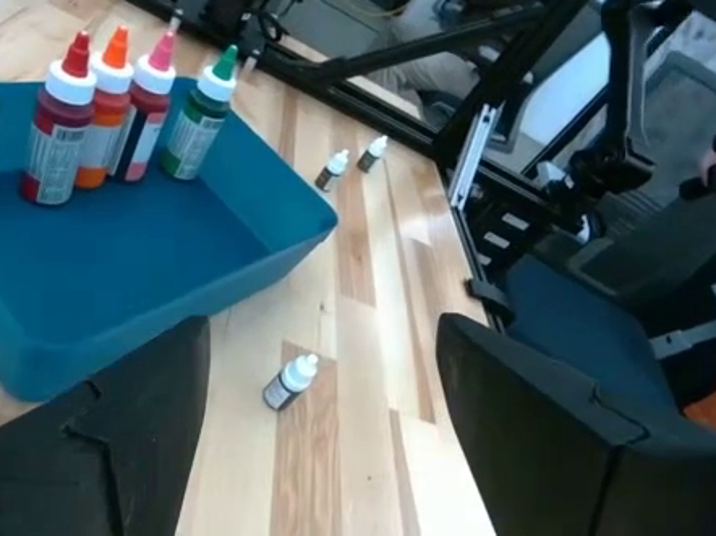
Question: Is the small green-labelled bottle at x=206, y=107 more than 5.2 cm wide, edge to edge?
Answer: No

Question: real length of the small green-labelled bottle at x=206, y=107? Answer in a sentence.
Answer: That's around 11.7 cm.

